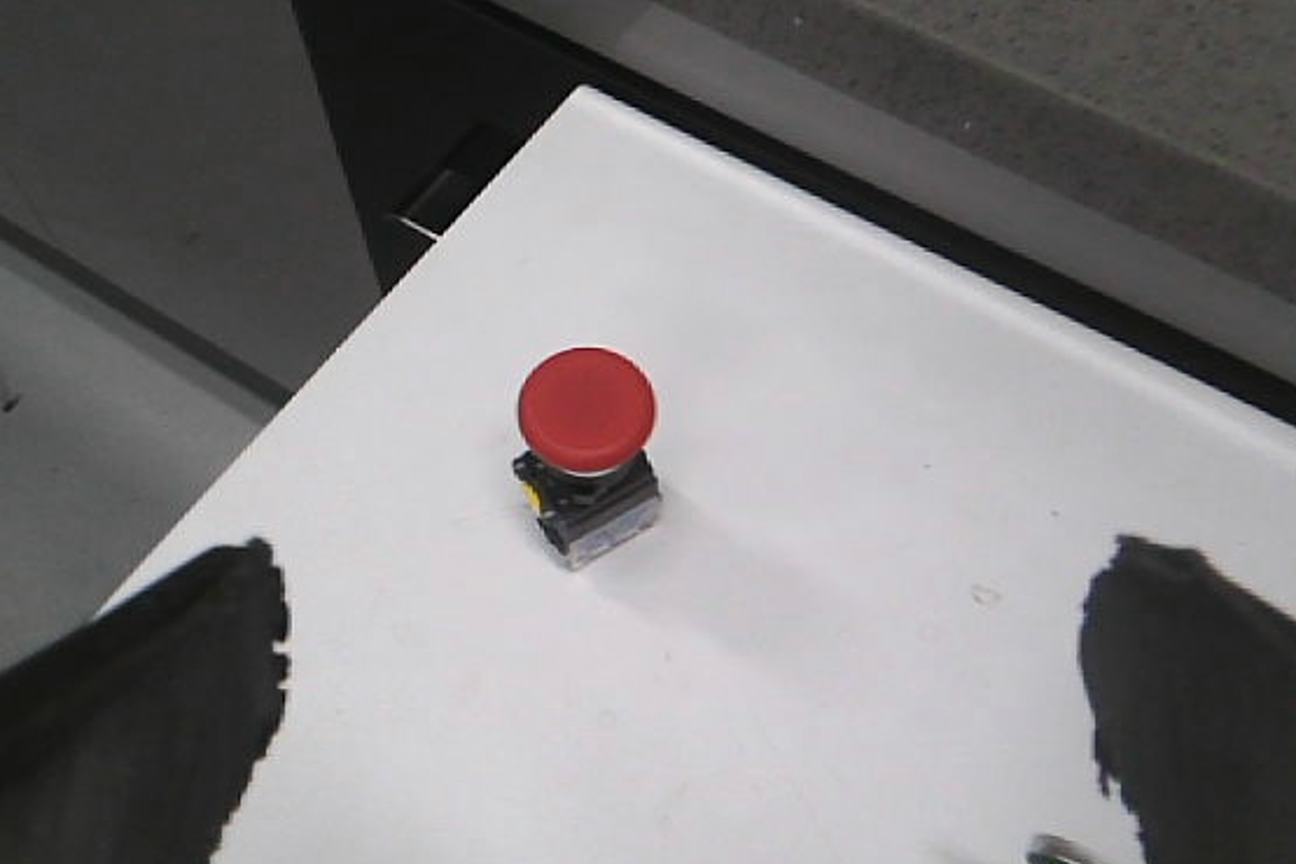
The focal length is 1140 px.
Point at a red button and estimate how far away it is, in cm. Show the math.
Location: (584, 402)
Edges: (519, 410), (655, 410)
Span in pixels = 655 - 519 = 136 px
Physical span: about 3.7 cm
Distance from the camera = focal length * physical span / span in pixels = 1140 * 3.7 / 136 = 31.0 cm
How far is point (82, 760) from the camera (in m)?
0.070
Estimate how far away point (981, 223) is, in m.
0.428
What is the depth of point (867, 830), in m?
0.329
